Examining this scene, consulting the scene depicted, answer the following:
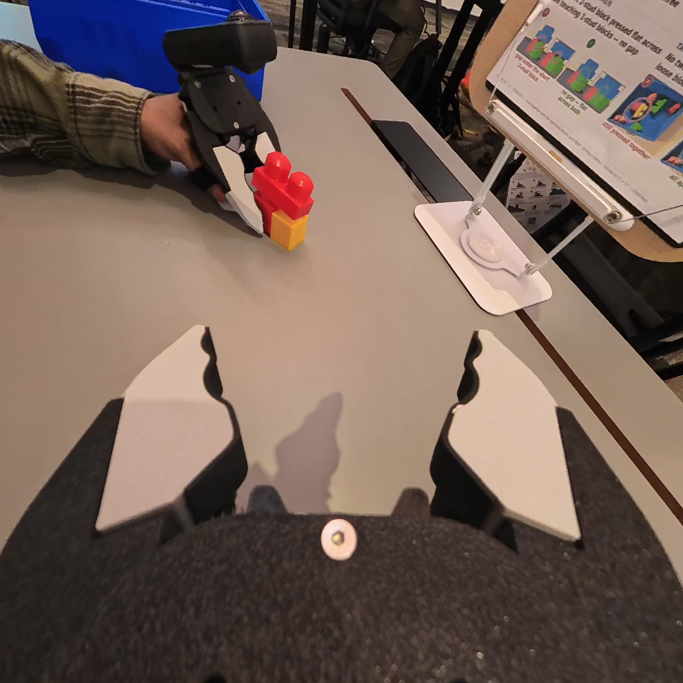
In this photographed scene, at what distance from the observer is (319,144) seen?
49.6 centimetres

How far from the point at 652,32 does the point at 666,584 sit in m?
0.430

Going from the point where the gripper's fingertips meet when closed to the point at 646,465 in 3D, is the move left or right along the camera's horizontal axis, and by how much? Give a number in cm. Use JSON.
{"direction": "right", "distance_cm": 37.0}

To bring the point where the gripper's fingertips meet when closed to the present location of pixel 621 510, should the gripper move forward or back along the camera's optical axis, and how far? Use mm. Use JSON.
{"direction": "back", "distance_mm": 86}

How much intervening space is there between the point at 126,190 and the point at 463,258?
1.503 feet

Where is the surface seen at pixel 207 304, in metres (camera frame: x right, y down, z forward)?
(-0.139, -0.039, 0.298)

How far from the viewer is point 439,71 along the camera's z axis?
2113mm

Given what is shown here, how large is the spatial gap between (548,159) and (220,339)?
398 mm

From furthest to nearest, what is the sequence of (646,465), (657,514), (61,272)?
(646,465)
(657,514)
(61,272)

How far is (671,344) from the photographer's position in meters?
0.852

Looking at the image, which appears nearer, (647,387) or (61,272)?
(61,272)

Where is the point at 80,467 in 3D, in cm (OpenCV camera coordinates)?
(-5.8, 2.8, 6.4)

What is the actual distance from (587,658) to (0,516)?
304 millimetres

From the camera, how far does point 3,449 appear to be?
20.3 centimetres

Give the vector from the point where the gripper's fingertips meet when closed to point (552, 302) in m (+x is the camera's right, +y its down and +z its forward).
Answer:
(0.337, -0.053, 0.313)

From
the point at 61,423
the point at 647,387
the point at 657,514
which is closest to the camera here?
the point at 61,423

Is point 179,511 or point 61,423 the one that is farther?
point 61,423

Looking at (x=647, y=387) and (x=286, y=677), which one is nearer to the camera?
(x=286, y=677)

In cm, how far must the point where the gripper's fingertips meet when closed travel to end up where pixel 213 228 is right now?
28.6

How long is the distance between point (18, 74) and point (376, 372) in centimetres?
43.5

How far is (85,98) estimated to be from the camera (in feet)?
0.906

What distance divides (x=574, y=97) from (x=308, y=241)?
321mm

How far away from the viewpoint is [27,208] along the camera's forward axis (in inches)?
11.64

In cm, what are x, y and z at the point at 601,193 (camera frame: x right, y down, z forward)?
(26.6, -15.1, 29.2)

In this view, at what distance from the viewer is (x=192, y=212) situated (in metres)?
0.350

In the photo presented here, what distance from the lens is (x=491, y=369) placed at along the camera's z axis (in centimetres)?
9.6

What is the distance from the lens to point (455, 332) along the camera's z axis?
37.1cm
